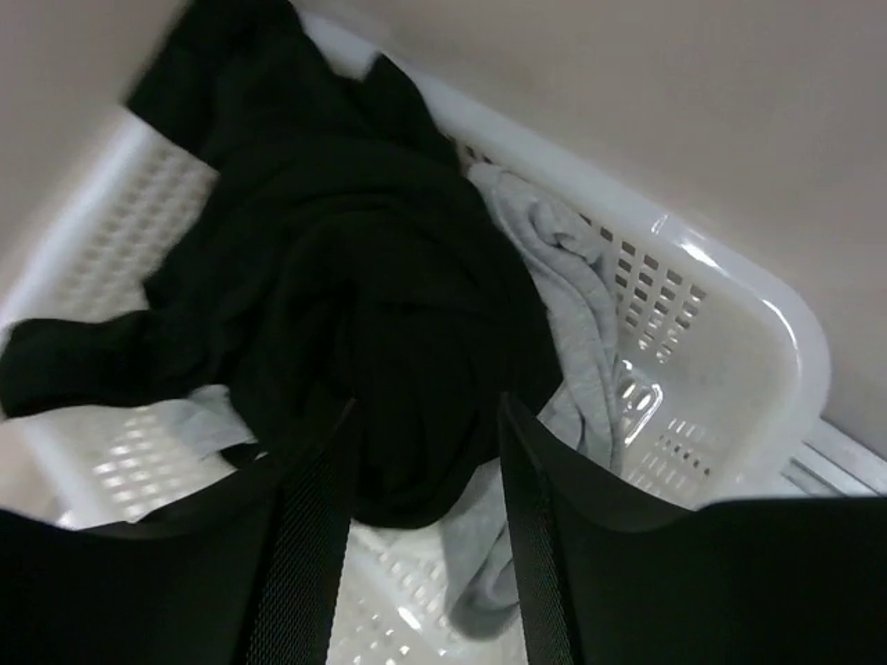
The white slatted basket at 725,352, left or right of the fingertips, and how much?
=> right by 11.0 cm
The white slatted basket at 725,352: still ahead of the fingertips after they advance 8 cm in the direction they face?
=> no
